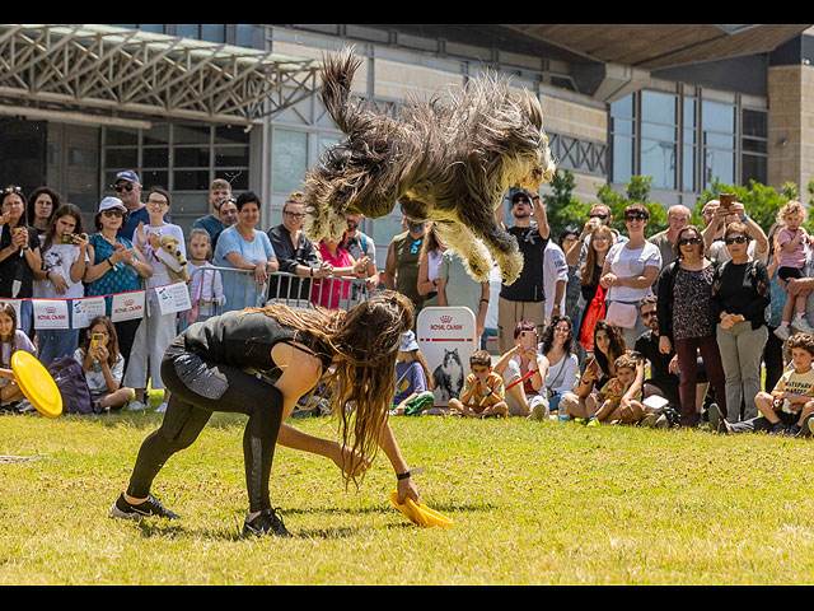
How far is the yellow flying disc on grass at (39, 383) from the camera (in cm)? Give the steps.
Edges: (13, 353), (59, 416)
Real size ≈ 42.2 cm
Size in pixels = √((59 − 13)² + (416 − 353)²) = 78 px
Focal length ≈ 1150 px
Depth = focal length × real size ÷ size in pixels = 1150 × 42.2 ÷ 78 = 622.2 cm
